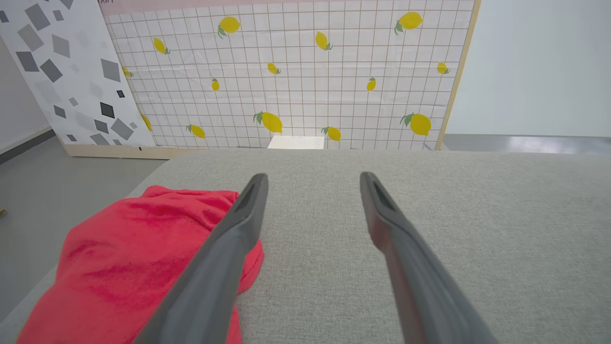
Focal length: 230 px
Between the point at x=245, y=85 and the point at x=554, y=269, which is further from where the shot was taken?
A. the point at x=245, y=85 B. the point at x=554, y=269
A
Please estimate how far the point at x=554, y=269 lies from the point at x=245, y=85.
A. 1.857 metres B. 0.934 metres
B
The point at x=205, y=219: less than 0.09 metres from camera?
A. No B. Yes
A
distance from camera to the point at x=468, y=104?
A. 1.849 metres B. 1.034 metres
B
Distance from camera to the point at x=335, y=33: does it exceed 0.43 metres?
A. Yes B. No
A
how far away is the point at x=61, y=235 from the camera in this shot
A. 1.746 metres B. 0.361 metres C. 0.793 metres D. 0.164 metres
C
